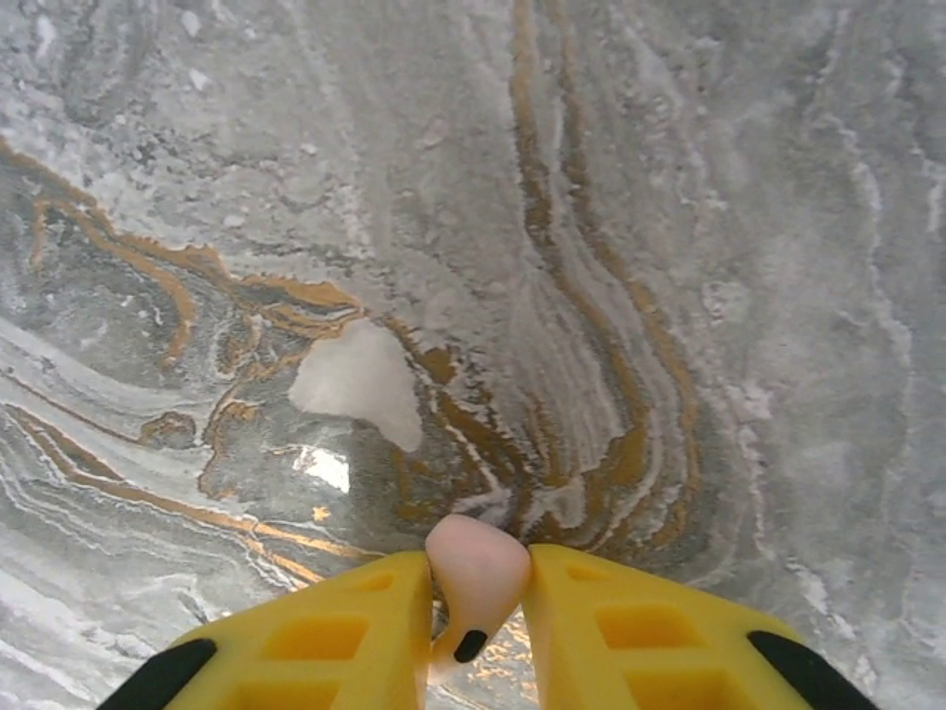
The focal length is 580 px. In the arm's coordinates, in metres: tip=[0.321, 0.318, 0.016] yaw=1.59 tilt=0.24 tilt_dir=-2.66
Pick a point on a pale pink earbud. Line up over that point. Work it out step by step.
Pale pink earbud: at (481, 565)
Going straight down, the gripper lands at: (481, 574)
Error right in the picture ≈ 0.001 m
Error up in the picture ≈ 0.006 m
Picture right, in the arm's axes = (cos(yaw), sin(yaw)) = (cos(1.59), sin(1.59)) = (-0.019, 1.000)
Picture up, in the arm's axes = (-sin(yaw), cos(yaw)) = (-1.000, -0.019)
Move = error right × picture right + error up × picture up = 0.001 × (-0.019, 1.000) + 0.006 × (-1.000, -0.019) = (-0.006, 0.001) m
New position = tip + move = (0.321, 0.318) + (-0.006, 0.001) = (0.315, 0.319) m
Length of the move = √((-0.006)² + 0.001²) = 0.006 m
Already lined up (within 0.02 m)? 0.006 < 0.02, so yes
